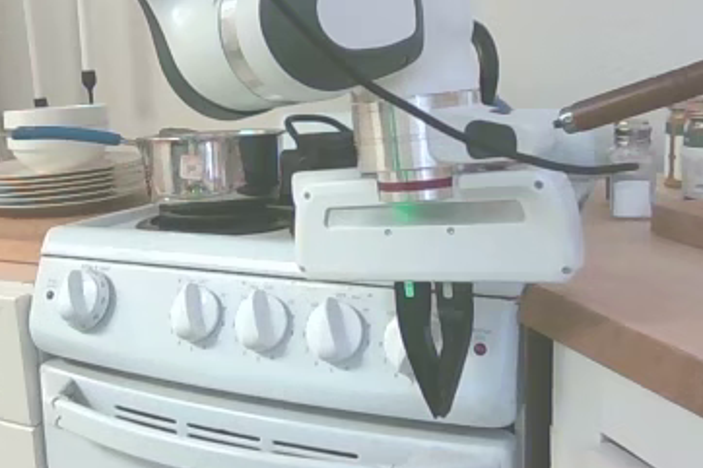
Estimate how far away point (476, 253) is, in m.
0.49
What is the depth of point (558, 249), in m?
0.47
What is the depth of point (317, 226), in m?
0.55
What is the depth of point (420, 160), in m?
0.48
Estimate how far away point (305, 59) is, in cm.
41.9
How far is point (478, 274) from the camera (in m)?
0.49
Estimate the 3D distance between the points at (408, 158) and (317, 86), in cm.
9.0
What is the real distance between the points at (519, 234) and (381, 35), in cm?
15.4
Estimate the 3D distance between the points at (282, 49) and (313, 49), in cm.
1.7
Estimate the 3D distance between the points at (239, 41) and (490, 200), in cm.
18.8
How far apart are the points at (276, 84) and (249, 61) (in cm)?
2.1
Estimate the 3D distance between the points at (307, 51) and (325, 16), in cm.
2.1
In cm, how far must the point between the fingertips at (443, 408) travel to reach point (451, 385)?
2.7
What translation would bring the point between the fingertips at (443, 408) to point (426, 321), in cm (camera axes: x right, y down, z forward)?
-1.5, -6.4, -1.3
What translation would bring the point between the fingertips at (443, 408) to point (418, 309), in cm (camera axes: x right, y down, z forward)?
-2.0, -7.1, -1.1
